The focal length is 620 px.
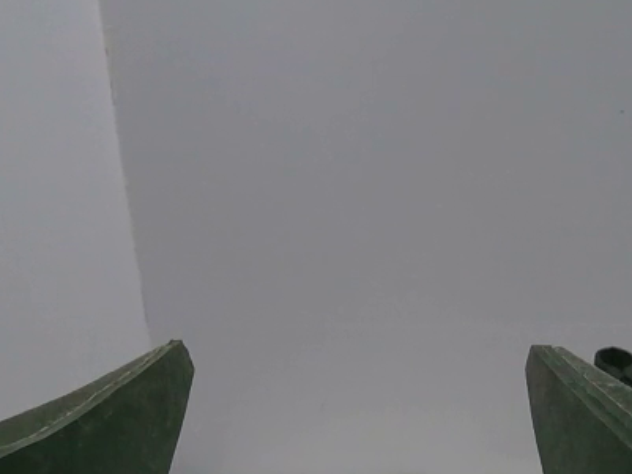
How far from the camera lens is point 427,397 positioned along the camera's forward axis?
767 mm

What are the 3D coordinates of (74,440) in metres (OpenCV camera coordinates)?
(-0.038, 0.032, 0.100)

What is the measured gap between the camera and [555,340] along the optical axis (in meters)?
0.727

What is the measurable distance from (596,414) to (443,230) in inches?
25.02

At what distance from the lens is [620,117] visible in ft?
2.174

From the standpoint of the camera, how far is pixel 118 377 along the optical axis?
125 mm

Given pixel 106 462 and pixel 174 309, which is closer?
pixel 106 462

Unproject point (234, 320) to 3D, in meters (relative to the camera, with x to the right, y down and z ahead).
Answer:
(-0.101, 0.105, 0.781)

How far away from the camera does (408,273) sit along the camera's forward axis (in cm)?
73.5

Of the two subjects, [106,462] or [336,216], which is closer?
[106,462]

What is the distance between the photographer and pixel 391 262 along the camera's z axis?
73.6 centimetres

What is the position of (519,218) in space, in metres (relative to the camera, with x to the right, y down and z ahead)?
(0.237, -0.022, 0.702)

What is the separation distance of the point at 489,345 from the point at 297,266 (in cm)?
25.6

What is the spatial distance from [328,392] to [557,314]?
11.97 inches

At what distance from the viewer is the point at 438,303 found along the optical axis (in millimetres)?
738

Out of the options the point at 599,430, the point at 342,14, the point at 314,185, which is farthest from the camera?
the point at 314,185

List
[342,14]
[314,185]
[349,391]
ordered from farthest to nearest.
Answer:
[349,391], [314,185], [342,14]

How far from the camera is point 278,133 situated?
722 mm

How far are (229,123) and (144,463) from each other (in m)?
0.630

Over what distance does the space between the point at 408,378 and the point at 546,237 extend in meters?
0.244

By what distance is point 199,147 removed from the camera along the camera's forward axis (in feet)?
2.422

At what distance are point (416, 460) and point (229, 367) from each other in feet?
0.900
